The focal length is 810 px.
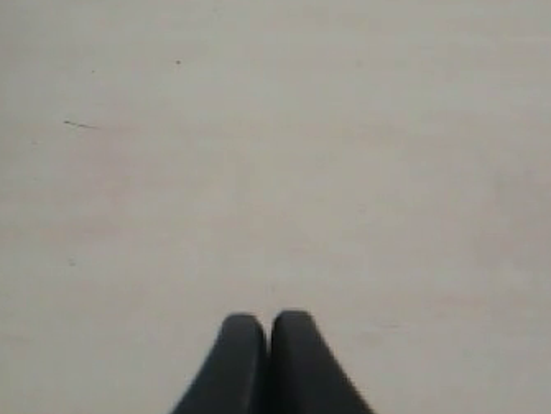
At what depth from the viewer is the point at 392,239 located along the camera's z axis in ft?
1.33

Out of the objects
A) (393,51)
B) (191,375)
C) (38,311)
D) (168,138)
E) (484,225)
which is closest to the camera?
(191,375)

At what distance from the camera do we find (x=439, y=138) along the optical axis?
0.47 meters

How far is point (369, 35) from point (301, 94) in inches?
3.79

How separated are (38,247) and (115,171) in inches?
2.65

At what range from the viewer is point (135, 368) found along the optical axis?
1.123 feet

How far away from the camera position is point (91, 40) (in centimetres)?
56.8

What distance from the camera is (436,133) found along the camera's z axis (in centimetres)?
47.8

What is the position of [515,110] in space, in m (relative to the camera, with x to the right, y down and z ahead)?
(0.148, -0.059, 0.497)

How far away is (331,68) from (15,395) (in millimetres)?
301

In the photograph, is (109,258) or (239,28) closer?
(109,258)

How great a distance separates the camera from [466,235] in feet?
1.34

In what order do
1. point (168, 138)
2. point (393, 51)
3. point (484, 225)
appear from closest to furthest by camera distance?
point (484, 225)
point (168, 138)
point (393, 51)

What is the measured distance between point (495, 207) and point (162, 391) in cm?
19.9

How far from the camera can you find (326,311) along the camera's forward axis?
1.204 ft

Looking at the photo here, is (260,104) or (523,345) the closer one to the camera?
(523,345)

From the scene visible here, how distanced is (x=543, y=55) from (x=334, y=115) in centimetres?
16.7

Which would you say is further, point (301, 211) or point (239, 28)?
point (239, 28)

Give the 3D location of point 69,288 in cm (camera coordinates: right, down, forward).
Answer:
(-9.5, 3.7, 37.8)

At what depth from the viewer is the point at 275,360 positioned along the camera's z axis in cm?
10.2

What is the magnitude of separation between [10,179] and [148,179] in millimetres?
75

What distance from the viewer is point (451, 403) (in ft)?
1.08

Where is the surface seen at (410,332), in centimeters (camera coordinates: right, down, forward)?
(5.9, 5.4, 35.8)
